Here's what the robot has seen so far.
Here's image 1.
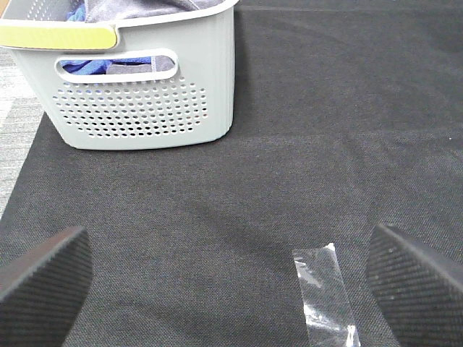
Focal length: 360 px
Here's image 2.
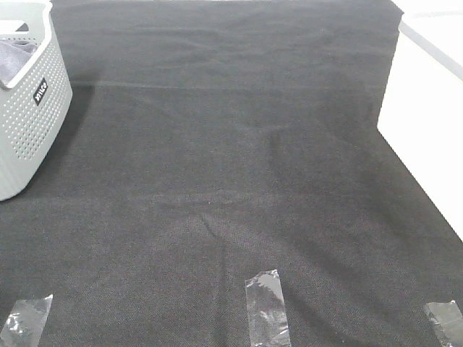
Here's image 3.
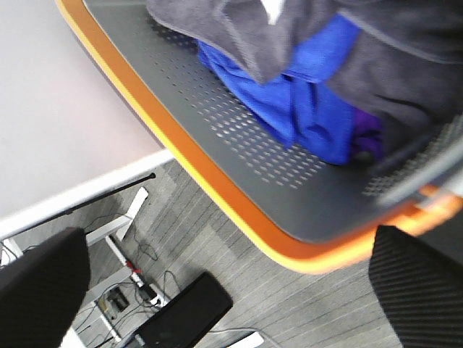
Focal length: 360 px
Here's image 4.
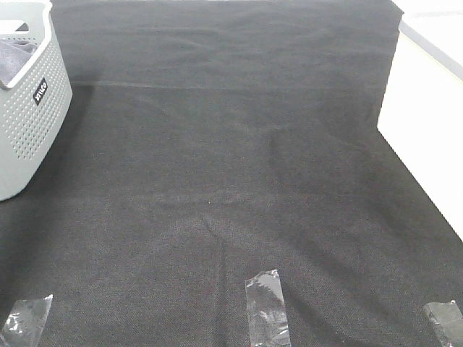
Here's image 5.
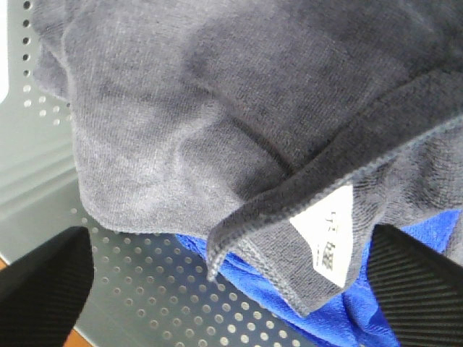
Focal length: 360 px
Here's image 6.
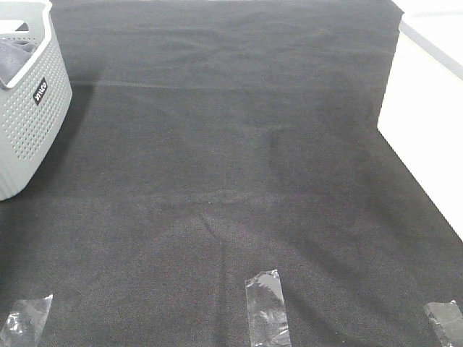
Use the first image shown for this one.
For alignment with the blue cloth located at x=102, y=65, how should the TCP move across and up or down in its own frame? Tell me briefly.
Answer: Approximately 16.9 centimetres to the left and 1.6 centimetres up.
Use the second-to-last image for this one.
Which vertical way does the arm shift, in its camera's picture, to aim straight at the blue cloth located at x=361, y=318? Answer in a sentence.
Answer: Move the hand down.
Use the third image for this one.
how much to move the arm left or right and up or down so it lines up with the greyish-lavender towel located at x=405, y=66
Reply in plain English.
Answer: 15.0 centimetres to the right and 3.7 centimetres up, then it's aligned.
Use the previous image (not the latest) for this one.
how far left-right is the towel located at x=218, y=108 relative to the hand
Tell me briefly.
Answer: Best guess: 0.5 centimetres to the left.
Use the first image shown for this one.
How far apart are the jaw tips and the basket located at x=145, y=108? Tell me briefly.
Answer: Around 31.4 centimetres, I'd say.
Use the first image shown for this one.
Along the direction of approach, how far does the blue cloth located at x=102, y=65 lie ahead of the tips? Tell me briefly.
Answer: Close to 40.6 centimetres.
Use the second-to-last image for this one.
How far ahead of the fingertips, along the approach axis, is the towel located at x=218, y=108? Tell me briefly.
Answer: 6.7 centimetres from the fingertips.
